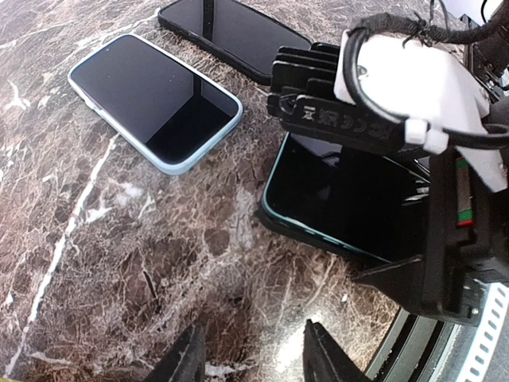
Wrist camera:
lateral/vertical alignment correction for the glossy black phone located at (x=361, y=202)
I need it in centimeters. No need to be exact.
7 cm right / 1 cm up.
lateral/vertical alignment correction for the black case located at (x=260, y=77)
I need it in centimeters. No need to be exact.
1 cm right / 9 cm up.
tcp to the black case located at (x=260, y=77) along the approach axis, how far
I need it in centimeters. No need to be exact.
Around 16 cm.
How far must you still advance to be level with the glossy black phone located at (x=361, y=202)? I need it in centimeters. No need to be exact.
Around 9 cm.
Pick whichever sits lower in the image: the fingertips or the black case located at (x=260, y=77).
The fingertips.
